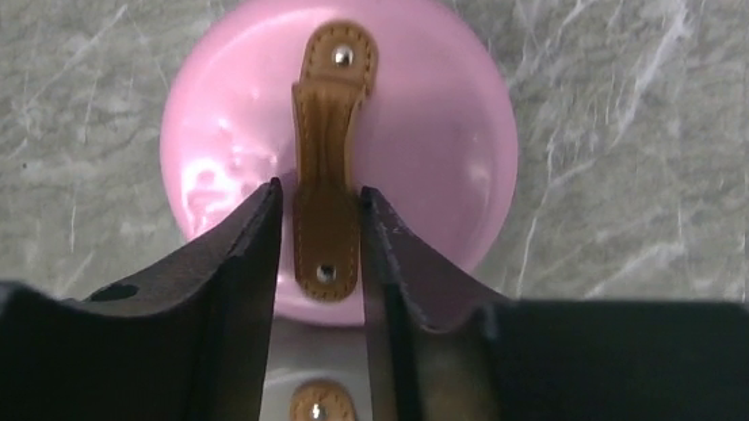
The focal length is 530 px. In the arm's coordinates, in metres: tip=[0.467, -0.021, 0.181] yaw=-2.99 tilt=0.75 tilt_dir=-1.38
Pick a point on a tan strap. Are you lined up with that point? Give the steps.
Tan strap: pixel (332, 117)
Spot straight below the gripper: (321, 196)
Error right in the picture ≈ 0.003 m
Error up in the picture ≈ 0.023 m
Picture right, in the arm's axes = (cos(yaw), sin(yaw)) = (cos(-2.99), sin(-2.99)) = (-0.989, -0.151)
Picture up, in the arm's axes = (-sin(yaw), cos(yaw)) = (0.151, -0.989)
Move = error right * picture right + error up * picture up = 0.003 * (-0.989, -0.151) + 0.023 * (0.151, -0.989) = (0.001, -0.023) m
Goal = tip + move = (0.467, -0.021) + (0.001, -0.023) = (0.468, -0.044) m
Distance to move = sqrt(0.001^2 + (-0.023)^2) = 0.023 m
Lined up (within 0.02 m)? 0.023 >= 0.02, so no
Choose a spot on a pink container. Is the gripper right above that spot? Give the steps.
Pink container: pixel (439, 144)
Spot straight below the gripper: (321, 196)
Error right in the picture ≈ 0.033 m
Error up in the picture ≈ 0.014 m
Picture right, in the arm's axes = (cos(yaw), sin(yaw)) = (cos(-2.99), sin(-2.99)) = (-0.989, -0.151)
Picture up, in the arm's axes = (-sin(yaw), cos(yaw)) = (0.151, -0.989)
Move = error right * picture right + error up * picture up = 0.033 * (-0.989, -0.151) + 0.014 * (0.151, -0.989) = (-0.031, -0.019) m
Goal = tip + move = (0.467, -0.021) + (-0.031, -0.019) = (0.436, -0.040) m
Distance to move = sqrt((-0.031)^2 + (-0.019)^2) = 0.036 m
Lined up (within 0.02 m)? 0.036 >= 0.02, so no
